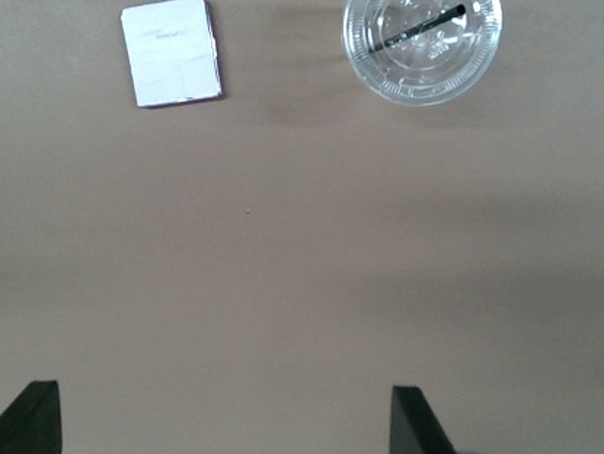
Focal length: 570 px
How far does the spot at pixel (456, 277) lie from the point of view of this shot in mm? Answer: 546
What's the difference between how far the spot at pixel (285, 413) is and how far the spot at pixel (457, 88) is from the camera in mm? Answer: 225
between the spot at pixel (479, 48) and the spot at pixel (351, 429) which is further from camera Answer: spot at pixel (351, 429)
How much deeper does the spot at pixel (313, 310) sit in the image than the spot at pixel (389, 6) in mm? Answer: 202
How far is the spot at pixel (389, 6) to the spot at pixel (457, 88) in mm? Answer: 67
